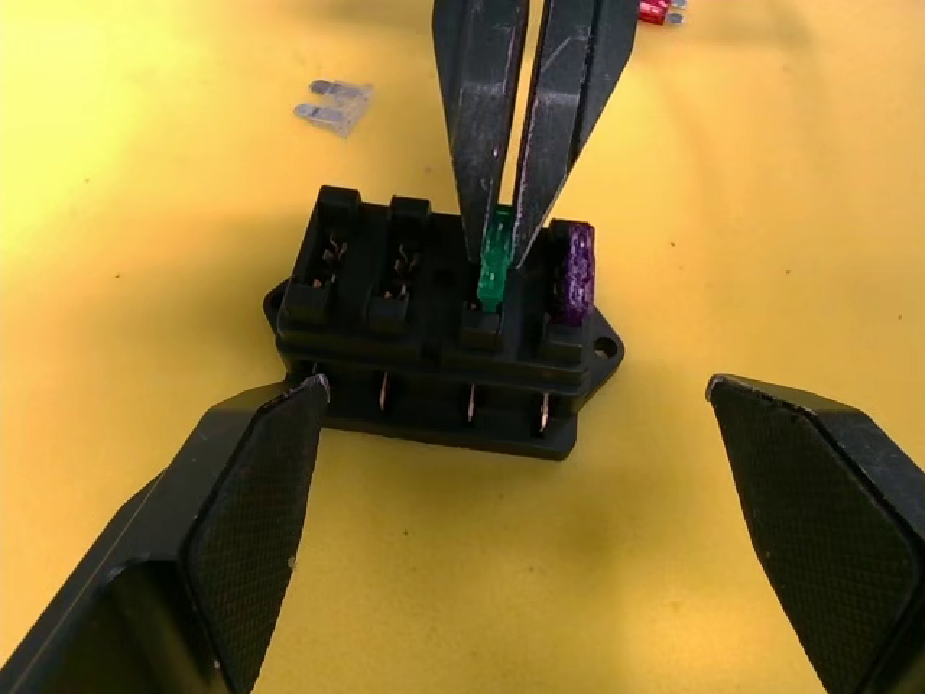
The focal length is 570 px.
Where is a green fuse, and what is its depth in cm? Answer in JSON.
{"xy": [495, 269], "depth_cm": 10.9}
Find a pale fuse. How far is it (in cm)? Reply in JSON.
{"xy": [336, 107], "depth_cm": 17.0}
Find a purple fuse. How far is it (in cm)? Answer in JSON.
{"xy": [574, 272], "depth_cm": 10.8}
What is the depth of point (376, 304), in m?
0.11
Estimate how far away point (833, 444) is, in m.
0.07
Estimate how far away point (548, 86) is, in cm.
9.6
